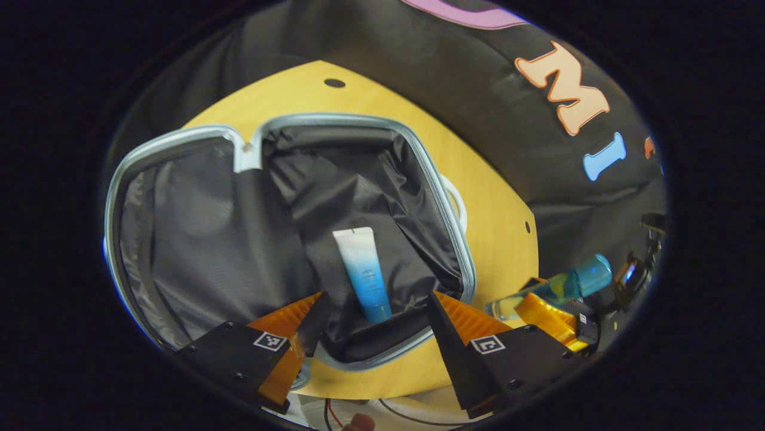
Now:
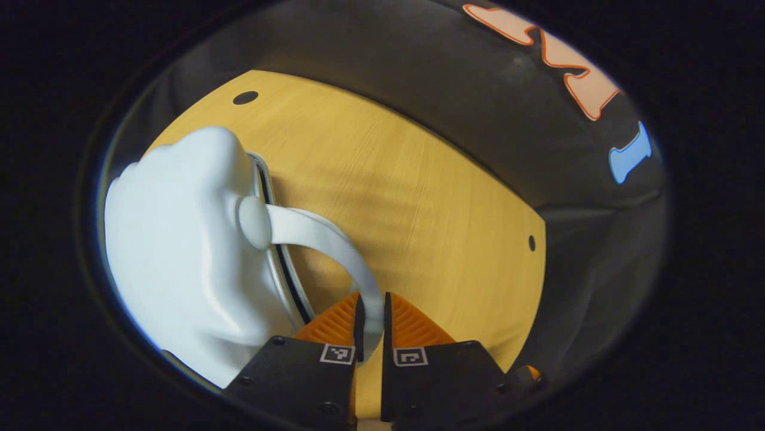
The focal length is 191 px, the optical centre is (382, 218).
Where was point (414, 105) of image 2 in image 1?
[456, 119]
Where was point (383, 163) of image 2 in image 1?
[442, 156]
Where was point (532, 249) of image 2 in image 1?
[528, 232]
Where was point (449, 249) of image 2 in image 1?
[485, 221]
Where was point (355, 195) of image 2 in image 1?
hidden
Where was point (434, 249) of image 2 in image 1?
[477, 219]
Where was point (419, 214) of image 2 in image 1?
[467, 194]
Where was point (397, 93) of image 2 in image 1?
[447, 108]
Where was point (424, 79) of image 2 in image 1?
[470, 102]
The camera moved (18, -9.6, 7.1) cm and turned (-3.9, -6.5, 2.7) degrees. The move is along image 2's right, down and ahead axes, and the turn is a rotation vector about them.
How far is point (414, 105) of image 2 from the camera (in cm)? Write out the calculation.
In image 1: (456, 119)
Lens distortion: too large to triangulate
Estimated depth ≈ 33.5 cm
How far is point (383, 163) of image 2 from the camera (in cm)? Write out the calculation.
In image 1: (442, 156)
Lens distortion: too large to triangulate
Estimated depth ≈ 32.1 cm
